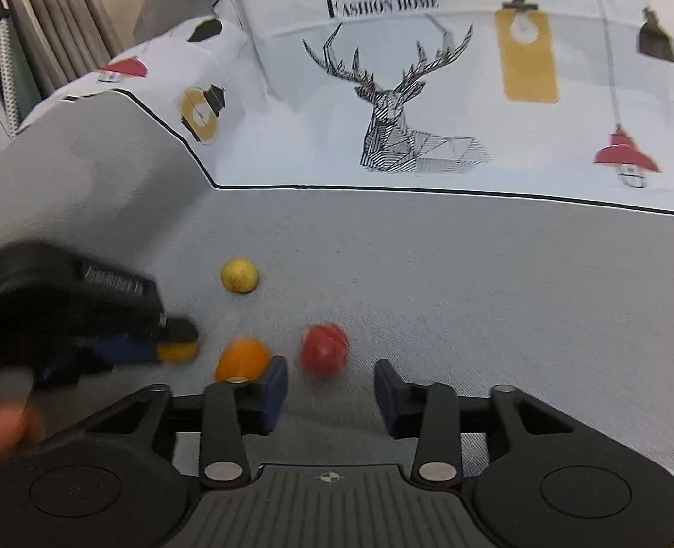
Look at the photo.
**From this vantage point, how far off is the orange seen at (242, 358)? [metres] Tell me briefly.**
In camera coordinates, the orange seen at (242, 358) has a depth of 0.195 m.

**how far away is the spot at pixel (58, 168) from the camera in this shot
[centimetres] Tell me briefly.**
From where the picture was taken, the spot at pixel (58, 168) is about 21.6 cm away.

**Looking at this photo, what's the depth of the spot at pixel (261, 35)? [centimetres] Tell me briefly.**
The range from the camera to the spot at pixel (261, 35) is 37.1 cm.

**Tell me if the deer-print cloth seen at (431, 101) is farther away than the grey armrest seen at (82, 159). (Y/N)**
Y.

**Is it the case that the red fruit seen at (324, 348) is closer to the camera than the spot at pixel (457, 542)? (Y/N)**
N.

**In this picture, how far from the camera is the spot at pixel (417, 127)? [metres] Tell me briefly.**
Relative to the camera, the spot at pixel (417, 127) sits at a depth of 0.345 m.

